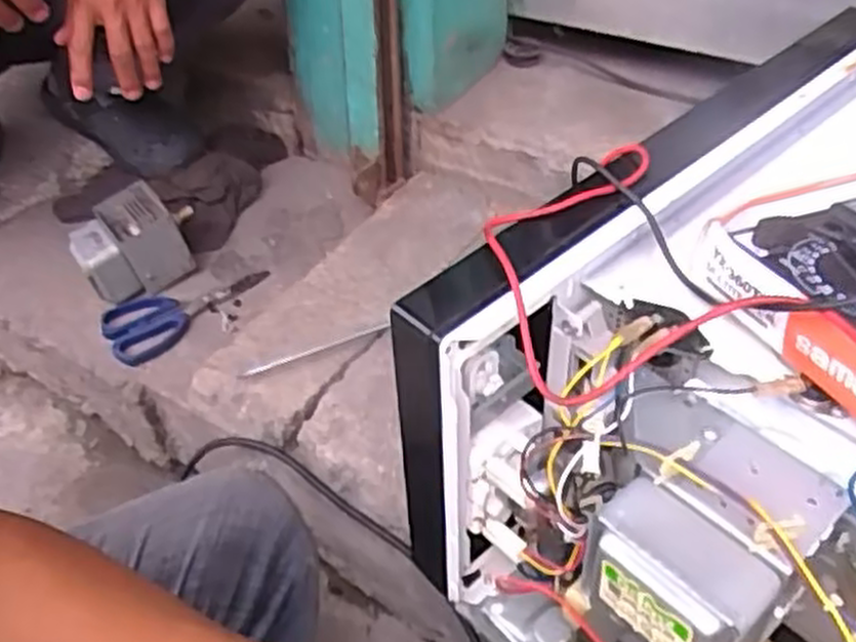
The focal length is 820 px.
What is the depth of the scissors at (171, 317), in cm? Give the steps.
Edge pixels: (108, 340), (270, 272)
Real size parallel to the image plane ~ 18.1 cm
Size in the image = sqrt((270 - 108)**2 + (340 - 272)**2) = 176 px
Depth = focal length * real size / size in the image = 820 * 18.1 / 176 = 84.3 cm
